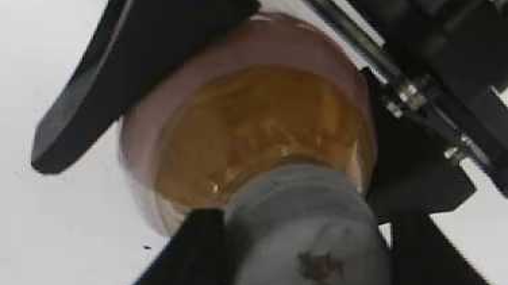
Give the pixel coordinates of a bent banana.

I can't tell, because I don't see any bent banana.

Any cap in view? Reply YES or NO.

YES

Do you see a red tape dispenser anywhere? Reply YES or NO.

NO

